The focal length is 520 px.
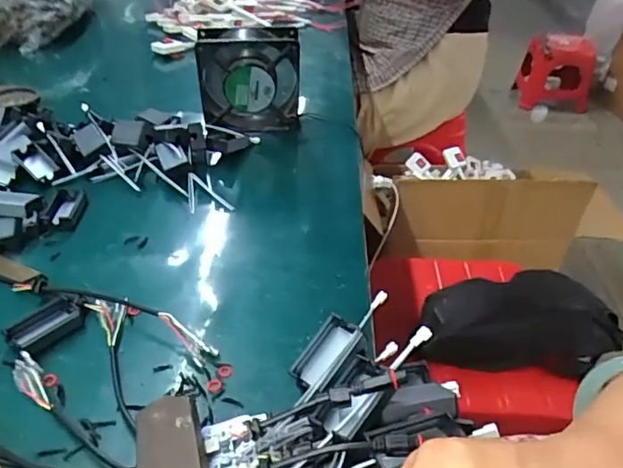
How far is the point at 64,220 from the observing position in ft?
1.632

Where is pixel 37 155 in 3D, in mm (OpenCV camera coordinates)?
(-308, -88, 578)

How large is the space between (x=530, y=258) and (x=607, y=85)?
1.640m

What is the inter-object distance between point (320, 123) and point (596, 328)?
44.3 cm

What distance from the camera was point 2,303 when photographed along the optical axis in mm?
424

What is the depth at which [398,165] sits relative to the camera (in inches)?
51.08

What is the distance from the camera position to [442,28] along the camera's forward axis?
1.150 metres

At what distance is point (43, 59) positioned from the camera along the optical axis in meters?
0.890

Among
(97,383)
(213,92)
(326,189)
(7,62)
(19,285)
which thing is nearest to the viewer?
(97,383)

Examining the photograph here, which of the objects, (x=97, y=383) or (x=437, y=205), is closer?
(x=97, y=383)

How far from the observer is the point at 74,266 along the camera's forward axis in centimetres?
46.3

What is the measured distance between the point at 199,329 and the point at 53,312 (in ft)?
0.391

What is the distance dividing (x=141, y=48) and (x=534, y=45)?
5.914 feet

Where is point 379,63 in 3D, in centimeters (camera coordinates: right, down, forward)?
(14.8, -36.9, 114.9)

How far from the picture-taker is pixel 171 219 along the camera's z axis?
53.2 centimetres

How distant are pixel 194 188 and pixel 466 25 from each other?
0.873 meters

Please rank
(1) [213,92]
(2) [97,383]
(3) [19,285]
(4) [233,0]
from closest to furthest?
(2) [97,383], (3) [19,285], (1) [213,92], (4) [233,0]

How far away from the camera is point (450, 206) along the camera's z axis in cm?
101.4

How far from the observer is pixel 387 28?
119.0cm

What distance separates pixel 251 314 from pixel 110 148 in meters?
0.297

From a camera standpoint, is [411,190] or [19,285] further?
[411,190]

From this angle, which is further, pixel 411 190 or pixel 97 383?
pixel 411 190

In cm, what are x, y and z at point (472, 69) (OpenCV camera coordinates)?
(37.6, -38.3, 124.6)
